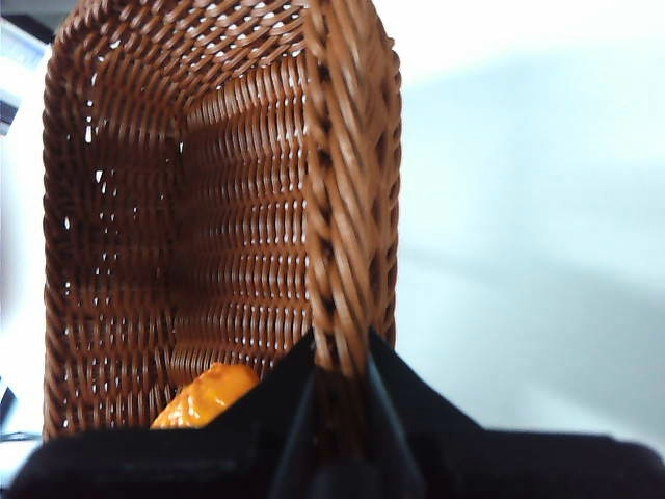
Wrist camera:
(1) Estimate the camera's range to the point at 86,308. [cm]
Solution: 22.6 cm
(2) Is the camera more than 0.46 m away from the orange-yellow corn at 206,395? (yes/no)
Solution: no
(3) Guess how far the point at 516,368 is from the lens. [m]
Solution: 0.258 m
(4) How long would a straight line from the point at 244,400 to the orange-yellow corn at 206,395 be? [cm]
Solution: 10.9 cm
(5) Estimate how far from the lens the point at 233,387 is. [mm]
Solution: 189 mm
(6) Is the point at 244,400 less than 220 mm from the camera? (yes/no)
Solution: yes
